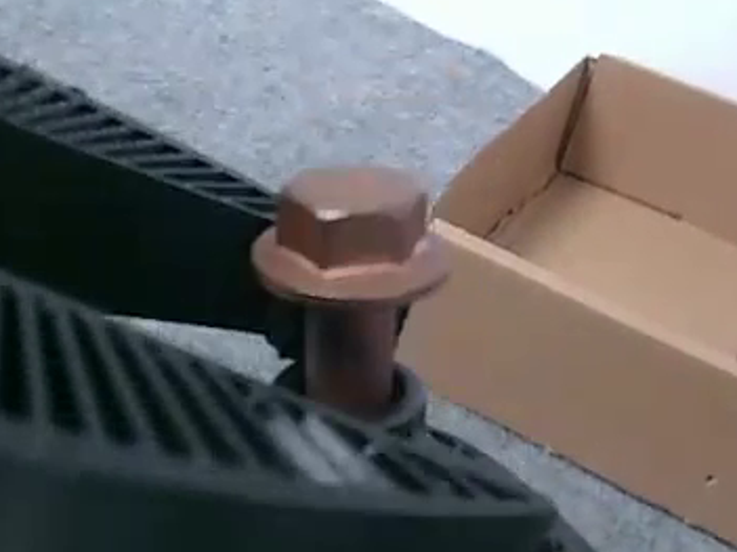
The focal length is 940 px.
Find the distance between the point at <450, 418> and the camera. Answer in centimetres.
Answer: 34.0 cm
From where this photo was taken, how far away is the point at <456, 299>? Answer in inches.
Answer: 12.9 in
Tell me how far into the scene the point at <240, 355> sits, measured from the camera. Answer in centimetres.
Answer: 34.4 cm
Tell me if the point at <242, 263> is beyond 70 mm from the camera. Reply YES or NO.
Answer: YES
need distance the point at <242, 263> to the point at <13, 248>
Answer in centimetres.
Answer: 2.5 cm
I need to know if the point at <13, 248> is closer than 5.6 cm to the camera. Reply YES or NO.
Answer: NO
